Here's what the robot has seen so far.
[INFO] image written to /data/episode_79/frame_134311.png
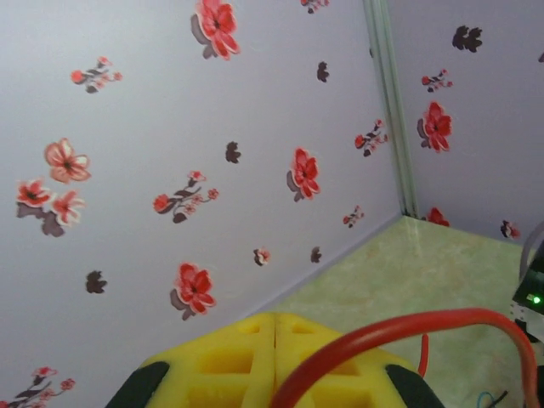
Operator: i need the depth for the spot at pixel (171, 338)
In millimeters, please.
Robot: approximately 645 mm
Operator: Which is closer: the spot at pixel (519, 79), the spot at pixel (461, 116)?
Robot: the spot at pixel (519, 79)
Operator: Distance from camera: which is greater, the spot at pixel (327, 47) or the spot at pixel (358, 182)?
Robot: the spot at pixel (358, 182)
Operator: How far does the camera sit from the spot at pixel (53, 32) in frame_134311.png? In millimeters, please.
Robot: approximately 478 mm
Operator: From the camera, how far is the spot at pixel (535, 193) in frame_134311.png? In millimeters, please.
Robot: approximately 646 mm
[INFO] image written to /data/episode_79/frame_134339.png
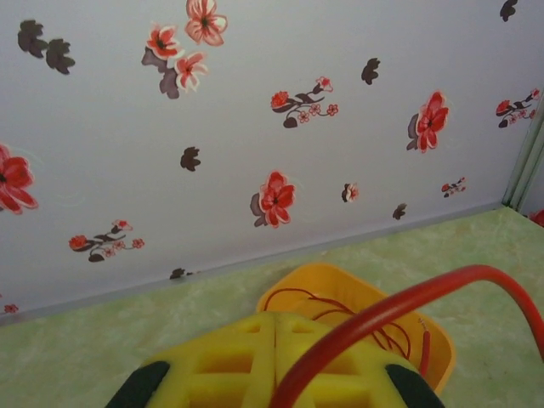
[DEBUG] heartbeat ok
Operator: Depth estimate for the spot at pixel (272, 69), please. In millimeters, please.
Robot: approximately 510 mm
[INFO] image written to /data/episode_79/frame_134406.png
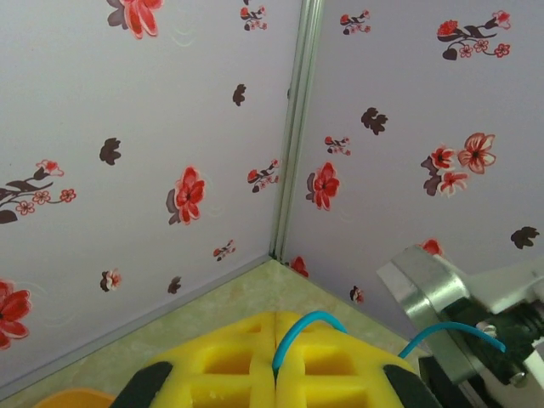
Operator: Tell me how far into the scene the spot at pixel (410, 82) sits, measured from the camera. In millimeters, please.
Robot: approximately 617 mm
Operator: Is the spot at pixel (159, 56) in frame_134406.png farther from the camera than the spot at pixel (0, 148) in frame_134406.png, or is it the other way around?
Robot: the spot at pixel (159, 56) in frame_134406.png
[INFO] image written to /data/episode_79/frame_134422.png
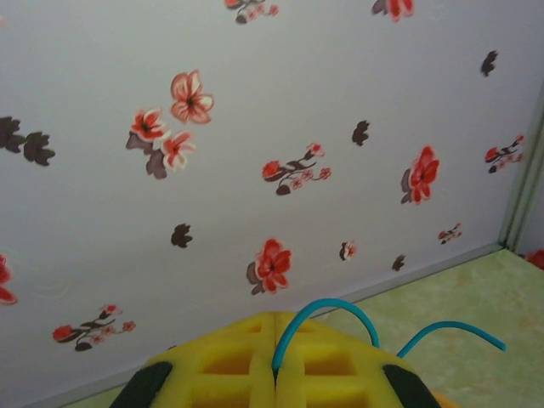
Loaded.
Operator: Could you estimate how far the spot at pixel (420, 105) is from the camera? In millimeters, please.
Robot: approximately 570 mm
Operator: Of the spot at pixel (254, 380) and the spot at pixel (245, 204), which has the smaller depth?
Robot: the spot at pixel (254, 380)
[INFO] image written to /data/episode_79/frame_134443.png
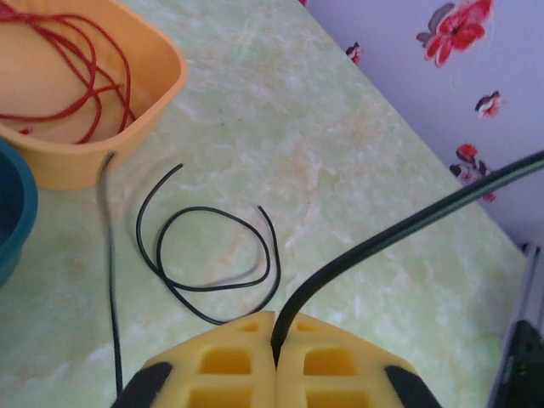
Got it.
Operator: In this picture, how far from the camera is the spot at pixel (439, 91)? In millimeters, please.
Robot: approximately 602 mm
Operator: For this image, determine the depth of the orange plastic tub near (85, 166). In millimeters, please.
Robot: approximately 212 mm
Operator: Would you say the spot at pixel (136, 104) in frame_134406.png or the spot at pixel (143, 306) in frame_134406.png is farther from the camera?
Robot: the spot at pixel (143, 306) in frame_134406.png
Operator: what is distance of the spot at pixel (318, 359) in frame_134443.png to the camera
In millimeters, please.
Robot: approximately 71 mm
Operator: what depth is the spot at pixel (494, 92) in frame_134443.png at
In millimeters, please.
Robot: approximately 550 mm
